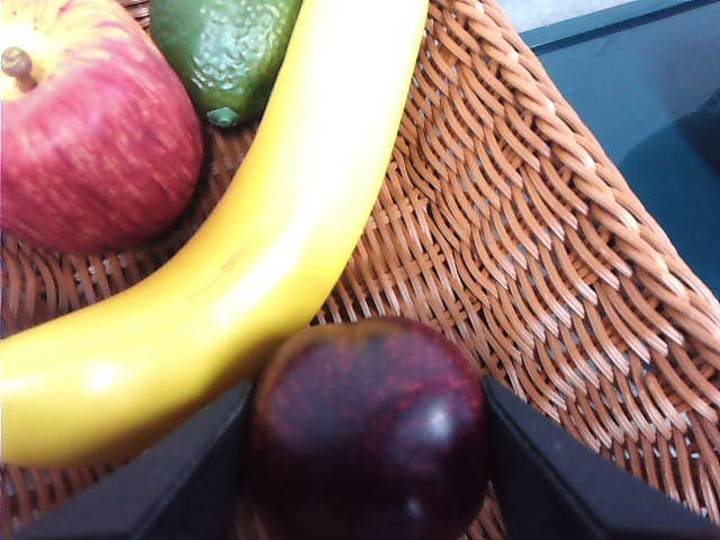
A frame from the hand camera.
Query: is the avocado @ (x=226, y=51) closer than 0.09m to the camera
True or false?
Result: false
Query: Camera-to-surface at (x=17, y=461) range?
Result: 0.110m
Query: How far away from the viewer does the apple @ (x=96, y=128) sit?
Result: 0.129m
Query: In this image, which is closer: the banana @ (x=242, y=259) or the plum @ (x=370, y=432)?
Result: the plum
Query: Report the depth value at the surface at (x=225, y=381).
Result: 0.131m
